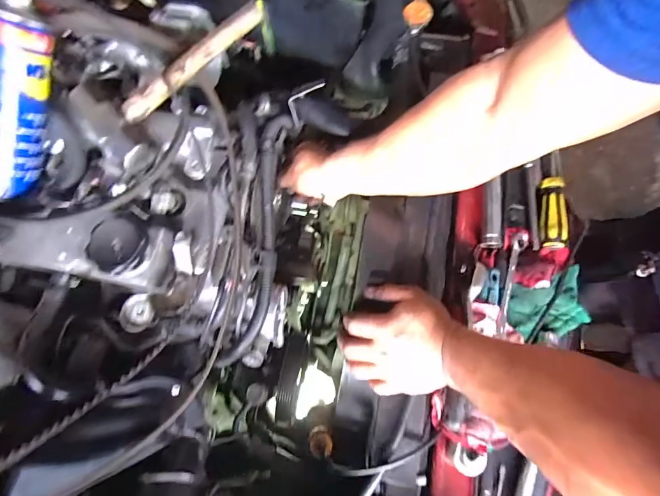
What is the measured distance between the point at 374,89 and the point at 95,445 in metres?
0.626

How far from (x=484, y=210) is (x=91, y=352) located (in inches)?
21.88

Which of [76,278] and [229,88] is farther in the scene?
[229,88]

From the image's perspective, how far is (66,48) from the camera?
0.494m

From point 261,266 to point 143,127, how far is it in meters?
0.217

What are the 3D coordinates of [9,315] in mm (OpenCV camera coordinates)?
(-412, 86, 468)

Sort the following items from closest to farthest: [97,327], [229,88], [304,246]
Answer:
[97,327] < [229,88] < [304,246]

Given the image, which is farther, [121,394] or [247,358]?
[247,358]

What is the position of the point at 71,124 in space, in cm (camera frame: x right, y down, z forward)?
(-32.8, -15.6, 45.4)

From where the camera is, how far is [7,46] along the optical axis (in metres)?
0.355

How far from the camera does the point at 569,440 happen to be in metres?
0.252

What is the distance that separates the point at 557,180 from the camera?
52.9 cm

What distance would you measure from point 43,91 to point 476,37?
25.11 inches

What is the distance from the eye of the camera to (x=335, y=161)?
1.564 ft

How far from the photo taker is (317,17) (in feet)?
1.892

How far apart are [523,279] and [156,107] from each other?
518 millimetres

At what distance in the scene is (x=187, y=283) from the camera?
0.456 m

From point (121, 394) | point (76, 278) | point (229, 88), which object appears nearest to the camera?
point (121, 394)

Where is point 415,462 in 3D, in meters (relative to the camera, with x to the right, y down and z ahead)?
(0.095, 0.238, 0.422)

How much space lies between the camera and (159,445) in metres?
0.382

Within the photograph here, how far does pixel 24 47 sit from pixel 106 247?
0.219 meters

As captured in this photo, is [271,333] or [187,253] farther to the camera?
[271,333]

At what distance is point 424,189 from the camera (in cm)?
42.0
